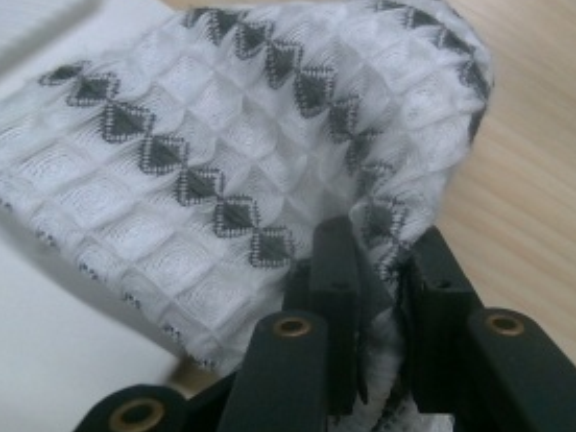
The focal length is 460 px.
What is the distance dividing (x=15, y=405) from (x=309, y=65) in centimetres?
9.0

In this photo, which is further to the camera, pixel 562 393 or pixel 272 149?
pixel 272 149

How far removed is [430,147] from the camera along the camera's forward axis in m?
0.080

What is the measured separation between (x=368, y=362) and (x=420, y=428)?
0.063ft

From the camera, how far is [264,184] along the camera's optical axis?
10.0 cm

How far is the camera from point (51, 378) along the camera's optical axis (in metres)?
0.099

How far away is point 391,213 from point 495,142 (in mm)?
110

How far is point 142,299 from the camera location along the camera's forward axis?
9.1 centimetres

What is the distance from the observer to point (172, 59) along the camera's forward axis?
4.12 inches

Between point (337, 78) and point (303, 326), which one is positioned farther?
point (337, 78)

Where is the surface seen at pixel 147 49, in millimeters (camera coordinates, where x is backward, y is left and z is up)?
(-105, 31, 37)

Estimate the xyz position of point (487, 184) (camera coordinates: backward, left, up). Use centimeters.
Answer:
(-15.8, -7.2, 1.1)

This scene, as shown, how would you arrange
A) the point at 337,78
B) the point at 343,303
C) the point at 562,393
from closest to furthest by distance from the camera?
1. the point at 562,393
2. the point at 343,303
3. the point at 337,78

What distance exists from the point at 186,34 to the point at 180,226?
0.147 ft

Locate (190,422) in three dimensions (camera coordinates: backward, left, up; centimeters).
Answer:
(-5.8, 1.2, -2.6)

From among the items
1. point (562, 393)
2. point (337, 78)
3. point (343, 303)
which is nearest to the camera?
point (562, 393)

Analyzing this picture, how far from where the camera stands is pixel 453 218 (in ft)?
0.488

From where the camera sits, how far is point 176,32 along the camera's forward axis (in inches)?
4.23

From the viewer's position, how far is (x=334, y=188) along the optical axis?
93mm

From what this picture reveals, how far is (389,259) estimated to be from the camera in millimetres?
78

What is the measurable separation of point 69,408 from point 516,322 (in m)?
0.088

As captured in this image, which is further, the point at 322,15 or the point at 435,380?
the point at 322,15

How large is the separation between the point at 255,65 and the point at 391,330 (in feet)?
0.207
